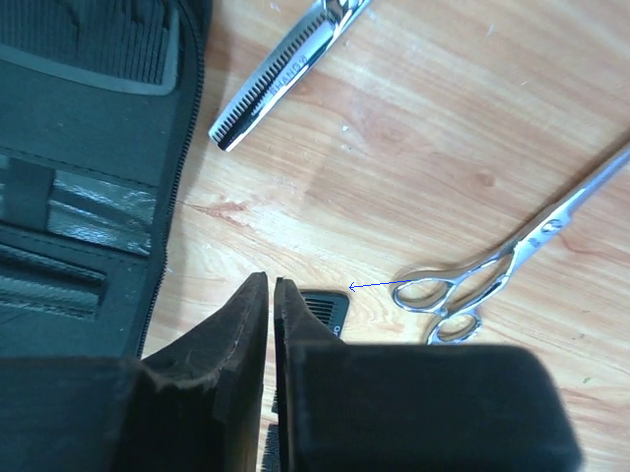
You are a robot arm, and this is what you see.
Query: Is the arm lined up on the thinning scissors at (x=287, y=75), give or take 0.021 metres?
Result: no
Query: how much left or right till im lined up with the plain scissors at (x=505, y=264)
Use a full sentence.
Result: Lining my fingers up with the plain scissors at (x=505, y=264) takes a sideways move of 0.109 metres right.
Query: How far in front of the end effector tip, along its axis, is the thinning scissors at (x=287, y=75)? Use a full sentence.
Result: The thinning scissors at (x=287, y=75) lie ahead of the gripper tips, along the gripper axis, by 0.056 metres.
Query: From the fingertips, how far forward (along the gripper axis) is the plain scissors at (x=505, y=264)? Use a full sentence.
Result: Moving straight along its axis, the tool tip reaches the level of the plain scissors at (x=505, y=264) after 0.035 metres.
